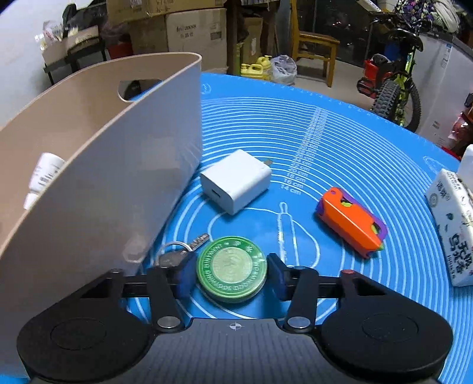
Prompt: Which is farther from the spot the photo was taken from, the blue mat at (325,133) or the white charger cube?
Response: The blue mat

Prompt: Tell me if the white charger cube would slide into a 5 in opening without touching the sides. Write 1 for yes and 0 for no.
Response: 1

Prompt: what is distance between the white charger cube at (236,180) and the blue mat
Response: 7.1 in

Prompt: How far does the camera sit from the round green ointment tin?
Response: 5.2 in

